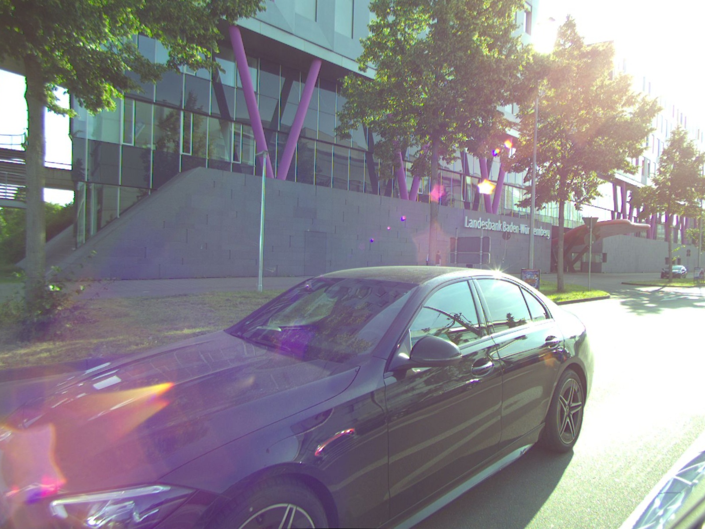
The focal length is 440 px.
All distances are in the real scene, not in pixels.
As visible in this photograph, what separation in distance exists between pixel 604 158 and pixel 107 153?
20.9 metres

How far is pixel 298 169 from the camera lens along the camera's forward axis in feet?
84.5

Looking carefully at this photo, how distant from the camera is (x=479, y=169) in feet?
121

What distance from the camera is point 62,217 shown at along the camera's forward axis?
29.5m

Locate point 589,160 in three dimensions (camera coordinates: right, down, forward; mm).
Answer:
(10689, -4541, 20223)

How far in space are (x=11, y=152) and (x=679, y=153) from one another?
44258 millimetres

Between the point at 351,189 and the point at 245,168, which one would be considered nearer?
the point at 245,168

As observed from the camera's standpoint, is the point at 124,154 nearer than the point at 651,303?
No

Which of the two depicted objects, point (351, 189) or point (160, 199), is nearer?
point (160, 199)

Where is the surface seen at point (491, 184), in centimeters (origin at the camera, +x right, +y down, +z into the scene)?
(1207, -672, 3874)

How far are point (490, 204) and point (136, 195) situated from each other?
2678cm

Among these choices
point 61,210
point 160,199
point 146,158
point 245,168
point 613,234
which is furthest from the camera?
point 613,234

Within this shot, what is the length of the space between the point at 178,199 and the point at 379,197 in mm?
12746

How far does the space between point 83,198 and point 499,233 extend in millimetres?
30409

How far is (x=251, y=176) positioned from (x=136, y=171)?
17.4ft

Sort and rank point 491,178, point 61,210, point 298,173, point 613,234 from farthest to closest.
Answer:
point 613,234, point 491,178, point 61,210, point 298,173

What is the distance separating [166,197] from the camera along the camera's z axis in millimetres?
18621

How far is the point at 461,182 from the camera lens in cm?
3604

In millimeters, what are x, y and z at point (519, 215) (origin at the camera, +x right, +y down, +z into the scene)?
(14776, -4149, 39480)

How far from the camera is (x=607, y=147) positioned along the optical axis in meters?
17.4

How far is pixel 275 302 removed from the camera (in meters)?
3.45

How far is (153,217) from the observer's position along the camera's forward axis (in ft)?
60.0

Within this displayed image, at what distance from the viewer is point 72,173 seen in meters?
18.3
